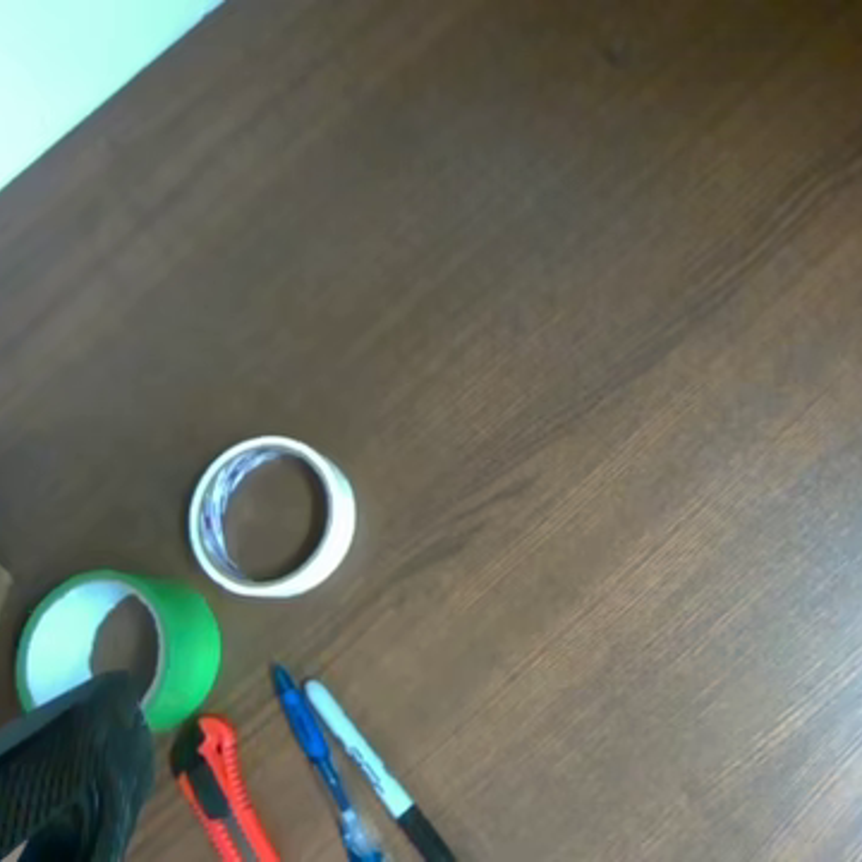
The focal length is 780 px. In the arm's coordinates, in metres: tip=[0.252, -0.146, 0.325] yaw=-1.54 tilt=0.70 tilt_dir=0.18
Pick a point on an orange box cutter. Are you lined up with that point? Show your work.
Orange box cutter: at (202, 757)
Going straight down, the gripper lands at: (604, 657)
Error right in the image ≈ -0.220 m
Error up in the image ≈ -0.054 m
Image right, in the arm's axes = (cos(yaw), sin(yaw)) = (cos(-1.54), sin(-1.54)) = (0.031, -1.000)
Image up, in the arm's axes = (-sin(yaw), cos(yaw)) = (1.000, 0.031)
Move = error right × image right + error up × image up = -0.220 × (0.031, -1.000) + (-0.054) × (1.000, 0.031) = (-0.061, 0.218) m
Target = tip + move = (0.252, -0.146) + (-0.061, 0.218) = (0.191, 0.072) m
Distance to move = √((-0.061)² + 0.218²) = 0.226 m
Lined up (within 0.02 m)? 0.226 ≥ 0.02, so no
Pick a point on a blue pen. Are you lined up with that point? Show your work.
Blue pen: at (302, 719)
Going straight down, the gripper lands at: (604, 657)
Error right in the image ≈ -0.164 m
Error up in the image ≈ -0.034 m
Image right, in the arm's axes = (cos(yaw), sin(yaw)) = (cos(-1.54), sin(-1.54)) = (0.031, -1.000)
Image up, in the arm's axes = (-sin(yaw), cos(yaw)) = (1.000, 0.031)
Move = error right × image right + error up × image up = -0.164 × (0.031, -1.000) + (-0.034) × (1.000, 0.031) = (-0.039, 0.163) m
Target = tip + move = (0.252, -0.146) + (-0.039, 0.163) = (0.213, 0.017) m
Distance to move = √((-0.039)² + 0.163²) = 0.168 m
Lined up (within 0.02 m)? 0.168 ≥ 0.02, so no
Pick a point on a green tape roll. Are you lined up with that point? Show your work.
Green tape roll: at (63, 623)
Going straight down, the gripper lands at: (604, 657)
Error right in the image ≈ -0.298 m
Error up in the image ≈ 0.016 m
Image right, in the arm's axes = (cos(yaw), sin(yaw)) = (cos(-1.54), sin(-1.54)) = (0.031, -1.000)
Image up, in the arm's axes = (-sin(yaw), cos(yaw)) = (1.000, 0.031)
Move = error right × image right + error up × image up = -0.298 × (0.031, -1.000) + 0.016 × (1.000, 0.031) = (0.007, 0.298) m
Target = tip + move = (0.252, -0.146) + (0.007, 0.298) = (0.259, 0.152) m
Distance to move = √(0.007² + 0.298²) = 0.298 m
Lined up (within 0.02 m)? 0.298 ≥ 0.02, so no
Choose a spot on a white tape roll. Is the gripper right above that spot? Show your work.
White tape roll: at (259, 451)
Going straight down, the gripper lands at: (604, 657)
Error right in the image ≈ -0.199 m
Error up in the image ≈ 0.116 m
Image right, in the arm's axes = (cos(yaw), sin(yaw)) = (cos(-1.54), sin(-1.54)) = (0.031, -1.000)
Image up, in the arm's axes = (-sin(yaw), cos(yaw)) = (1.000, 0.031)
Move = error right × image right + error up × image up = -0.199 × (0.031, -1.000) + 0.116 × (1.000, 0.031) = (0.110, 0.203) m
Target = tip + move = (0.252, -0.146) + (0.110, 0.203) = (0.362, 0.057) m
Distance to move = √(0.110² + 0.203²) = 0.231 m
Lined up (within 0.02 m)? 0.231 ≥ 0.02, so no
